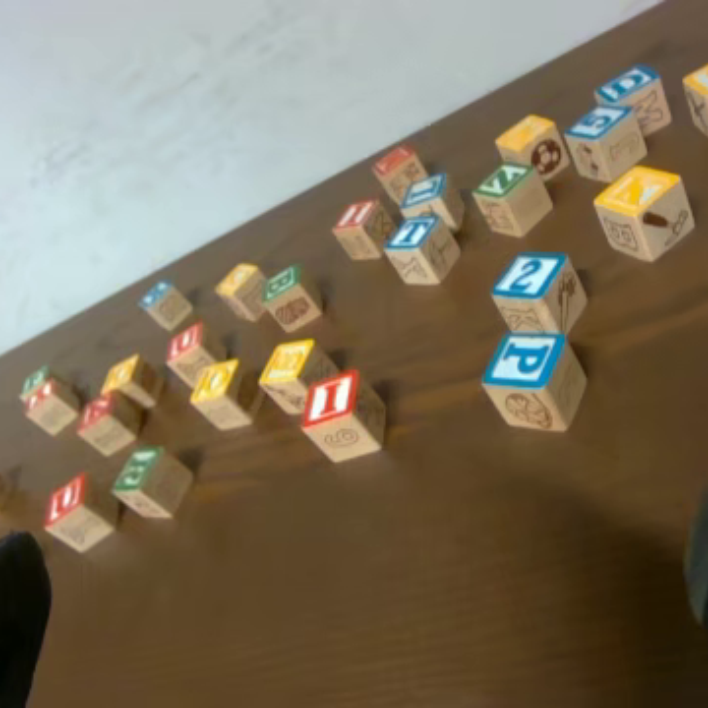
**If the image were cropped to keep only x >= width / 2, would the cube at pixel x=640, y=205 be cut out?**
no

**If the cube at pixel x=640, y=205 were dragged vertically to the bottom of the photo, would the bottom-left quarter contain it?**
no

